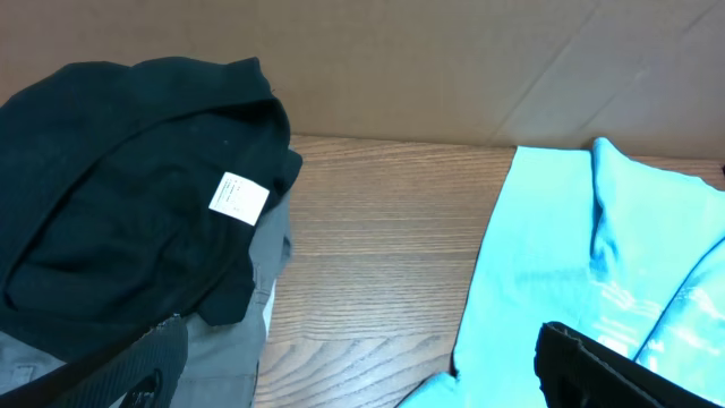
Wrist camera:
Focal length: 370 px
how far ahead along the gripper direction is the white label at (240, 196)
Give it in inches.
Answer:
5.6
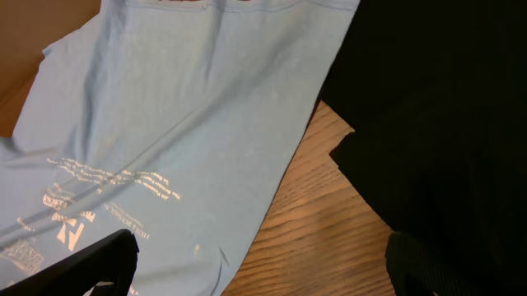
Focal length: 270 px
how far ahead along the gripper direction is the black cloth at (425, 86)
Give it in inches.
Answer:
6.3
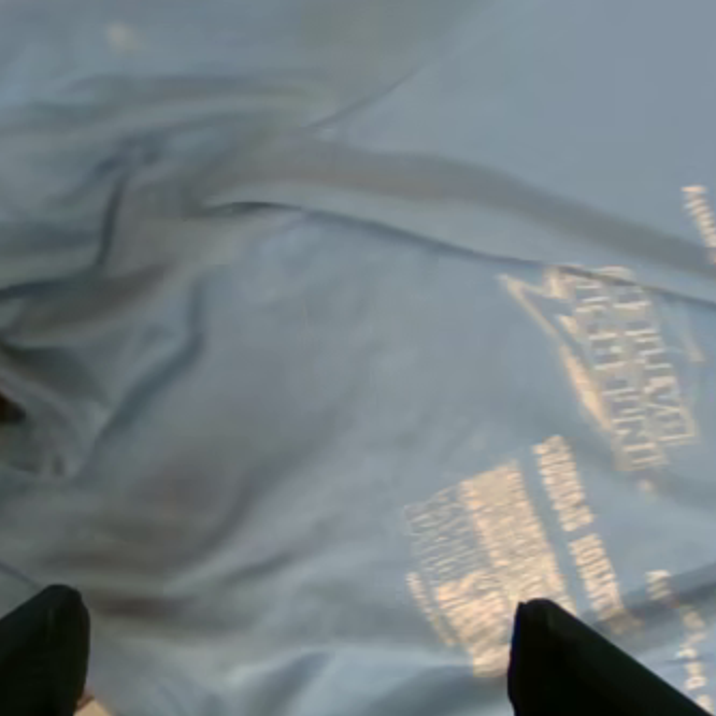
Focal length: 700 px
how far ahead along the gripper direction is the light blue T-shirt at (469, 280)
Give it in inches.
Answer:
6.9
